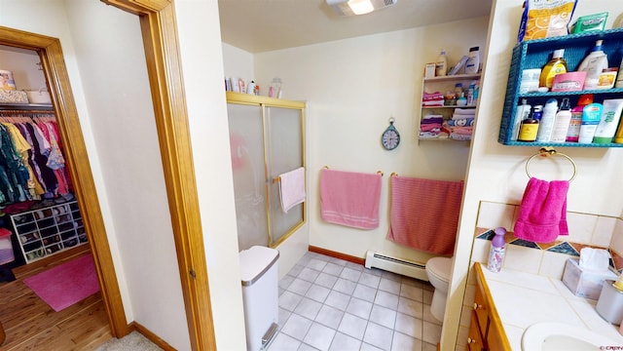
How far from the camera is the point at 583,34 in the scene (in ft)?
2.71

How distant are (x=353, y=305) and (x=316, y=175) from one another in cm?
133

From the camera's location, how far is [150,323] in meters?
1.57

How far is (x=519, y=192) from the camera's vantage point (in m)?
1.08

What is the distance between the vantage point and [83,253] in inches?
107

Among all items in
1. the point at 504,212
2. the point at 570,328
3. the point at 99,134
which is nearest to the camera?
the point at 570,328

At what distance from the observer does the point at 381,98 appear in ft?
7.01

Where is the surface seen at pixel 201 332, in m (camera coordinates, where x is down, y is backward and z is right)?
(0.76, -1.09, -0.54)

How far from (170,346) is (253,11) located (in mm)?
2341

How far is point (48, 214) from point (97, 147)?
2191 millimetres

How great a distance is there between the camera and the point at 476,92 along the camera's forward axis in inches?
66.3

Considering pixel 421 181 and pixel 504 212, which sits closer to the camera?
pixel 504 212

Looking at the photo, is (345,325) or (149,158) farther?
(345,325)

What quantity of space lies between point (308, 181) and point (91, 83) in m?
1.90

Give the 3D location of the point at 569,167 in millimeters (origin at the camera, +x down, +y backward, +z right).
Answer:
(-37, -995, 1140)

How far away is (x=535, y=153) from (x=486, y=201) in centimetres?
29

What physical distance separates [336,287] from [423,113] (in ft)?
5.95

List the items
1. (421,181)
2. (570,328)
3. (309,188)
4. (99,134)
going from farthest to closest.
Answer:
(309,188) > (421,181) > (99,134) > (570,328)

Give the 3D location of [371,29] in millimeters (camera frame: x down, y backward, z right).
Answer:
(-1250, -1938, 514)

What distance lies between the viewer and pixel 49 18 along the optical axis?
1.17 meters

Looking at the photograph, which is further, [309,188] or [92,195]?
[309,188]

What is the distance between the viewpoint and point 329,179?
2.47 meters

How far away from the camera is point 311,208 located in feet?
8.88
